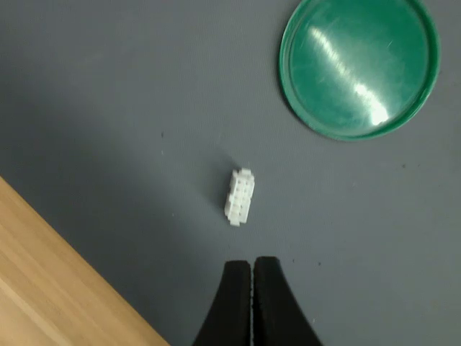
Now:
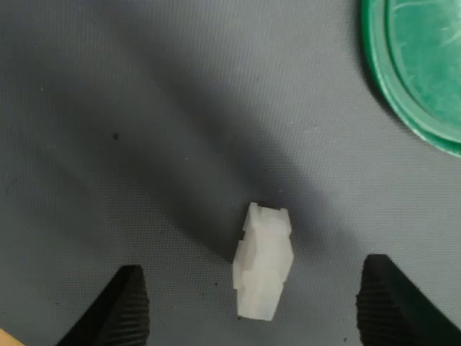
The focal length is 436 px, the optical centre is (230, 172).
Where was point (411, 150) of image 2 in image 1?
[311, 137]
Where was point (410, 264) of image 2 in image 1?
[321, 204]
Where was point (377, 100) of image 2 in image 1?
[291, 112]
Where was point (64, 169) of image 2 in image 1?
[135, 151]
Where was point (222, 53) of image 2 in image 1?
[216, 90]
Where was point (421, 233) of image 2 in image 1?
[324, 185]
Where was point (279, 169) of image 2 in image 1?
[246, 149]
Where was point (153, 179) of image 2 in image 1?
[181, 156]
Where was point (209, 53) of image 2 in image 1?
[210, 90]
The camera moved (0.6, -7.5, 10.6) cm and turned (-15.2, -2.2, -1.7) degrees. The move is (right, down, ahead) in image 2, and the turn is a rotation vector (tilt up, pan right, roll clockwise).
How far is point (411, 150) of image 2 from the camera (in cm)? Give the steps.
In image 1: (311, 137)
Lens distortion: small
Without the rotation = (311, 137) rotated by (15.2, 2.2, 1.7) degrees = (337, 17)
Disparity in y = 17 - 150 = -133 px
Pixels from centre = 17 - 172 = -155 px
Depth = (focal length × move down - pixels from centre × move ahead) / disparity = (436 × (-7.5) - (-155) × 10.6) / (-133) = (-3270 - (-1643)) / (-133) = -1627 / (-133) = 12.2 cm
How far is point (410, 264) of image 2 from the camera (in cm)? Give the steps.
In image 1: (321, 204)
Lens distortion: small
Without the rotation = (321, 204) rotated by (15.2, 2.2, 1.7) degrees = (341, 90)
Disparity in y = 90 - 264 = -174 px
Pixels from centre = 90 - 172 = -82 px
Depth = (focal length × move down - pixels from centre × move ahead) / disparity = (436 × (-7.5) - (-82) × 10.6) / (-174) = (-3270 - (-869.2)) / (-174) = -2400.8 / (-174) = 13.8 cm
